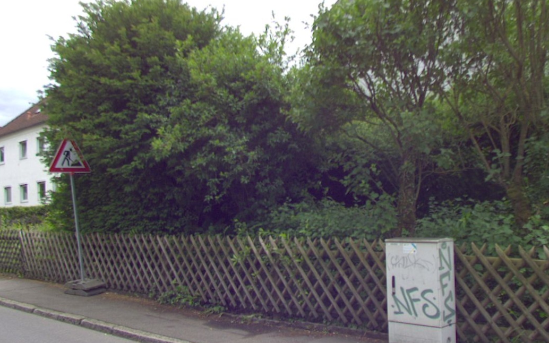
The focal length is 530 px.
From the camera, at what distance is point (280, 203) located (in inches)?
313

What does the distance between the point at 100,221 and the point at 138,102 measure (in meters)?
2.35

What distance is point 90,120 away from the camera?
8.81 m

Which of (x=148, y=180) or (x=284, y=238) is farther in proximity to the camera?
(x=148, y=180)

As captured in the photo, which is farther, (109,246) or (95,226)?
(95,226)

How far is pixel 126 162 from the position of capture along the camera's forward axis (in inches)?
364

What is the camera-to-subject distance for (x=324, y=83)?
6471mm

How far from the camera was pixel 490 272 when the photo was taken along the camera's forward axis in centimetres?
505

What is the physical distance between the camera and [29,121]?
3661cm

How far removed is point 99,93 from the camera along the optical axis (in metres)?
9.22

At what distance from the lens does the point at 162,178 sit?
913 cm

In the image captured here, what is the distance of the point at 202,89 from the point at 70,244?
4.66m

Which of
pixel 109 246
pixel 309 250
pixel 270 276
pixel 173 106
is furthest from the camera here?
pixel 109 246

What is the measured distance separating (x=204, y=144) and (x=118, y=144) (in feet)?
4.98

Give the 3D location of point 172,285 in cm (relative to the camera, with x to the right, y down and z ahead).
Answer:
(-166, 181, 853)

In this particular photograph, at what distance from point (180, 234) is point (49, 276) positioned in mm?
3632

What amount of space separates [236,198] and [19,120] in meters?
35.5

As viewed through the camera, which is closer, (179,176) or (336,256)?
(336,256)

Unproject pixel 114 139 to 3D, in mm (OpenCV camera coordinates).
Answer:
(-2567, -494, 8539)

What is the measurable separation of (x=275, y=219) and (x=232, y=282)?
110cm

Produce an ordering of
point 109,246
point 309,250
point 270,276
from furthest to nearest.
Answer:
point 109,246 > point 270,276 > point 309,250

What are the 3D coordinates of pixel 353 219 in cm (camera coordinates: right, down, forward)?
(103, 62, 694)

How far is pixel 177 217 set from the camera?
30.9ft
